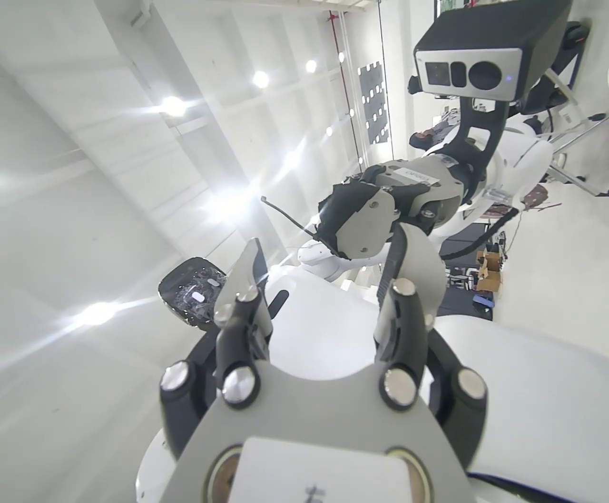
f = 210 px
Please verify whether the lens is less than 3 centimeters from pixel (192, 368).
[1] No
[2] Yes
1
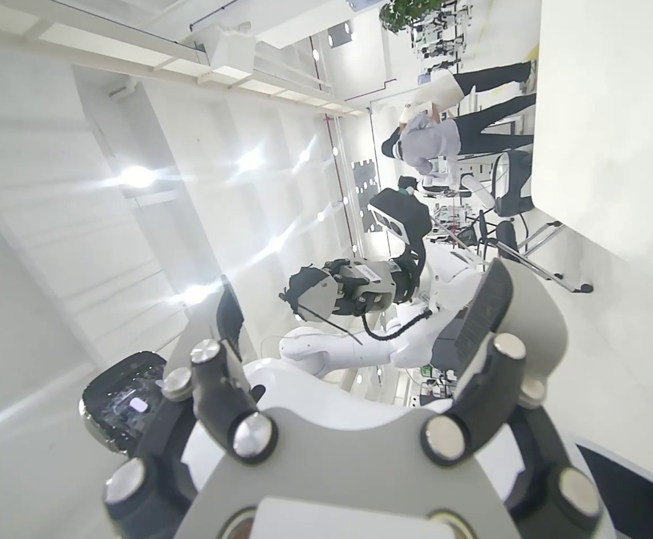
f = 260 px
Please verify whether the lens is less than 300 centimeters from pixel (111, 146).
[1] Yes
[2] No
2
